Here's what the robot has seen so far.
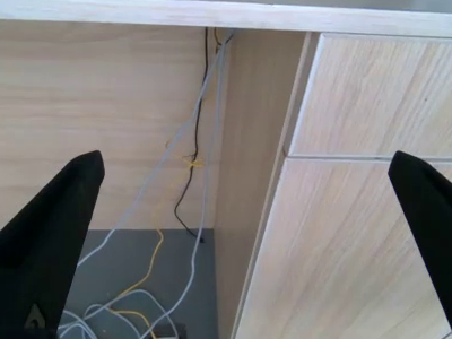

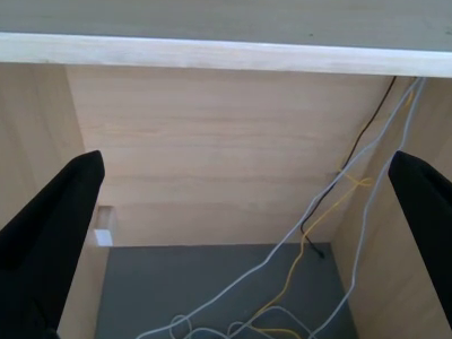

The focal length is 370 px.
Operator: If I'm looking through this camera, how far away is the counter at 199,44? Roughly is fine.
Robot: ~24 cm
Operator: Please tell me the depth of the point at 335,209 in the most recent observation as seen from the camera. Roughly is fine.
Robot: ~114 cm
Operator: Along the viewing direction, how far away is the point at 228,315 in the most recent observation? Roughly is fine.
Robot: ~107 cm
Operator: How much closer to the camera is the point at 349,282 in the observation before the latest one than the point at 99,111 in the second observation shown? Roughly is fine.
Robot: 23 cm
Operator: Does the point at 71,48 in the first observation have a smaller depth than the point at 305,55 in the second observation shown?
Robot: No
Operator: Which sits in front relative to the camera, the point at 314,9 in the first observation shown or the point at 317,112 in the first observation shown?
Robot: The point at 314,9 in the first observation shown
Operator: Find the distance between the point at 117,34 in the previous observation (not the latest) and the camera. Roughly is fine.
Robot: ~76 cm
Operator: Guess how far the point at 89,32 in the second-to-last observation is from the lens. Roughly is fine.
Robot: ~76 cm
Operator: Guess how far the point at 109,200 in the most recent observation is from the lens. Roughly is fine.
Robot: ~101 cm
